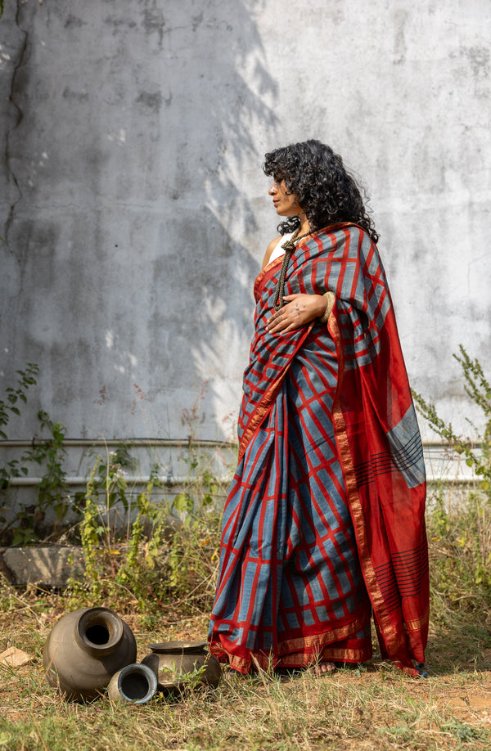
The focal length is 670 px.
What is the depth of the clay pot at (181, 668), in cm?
240.8
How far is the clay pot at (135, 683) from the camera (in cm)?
232.4
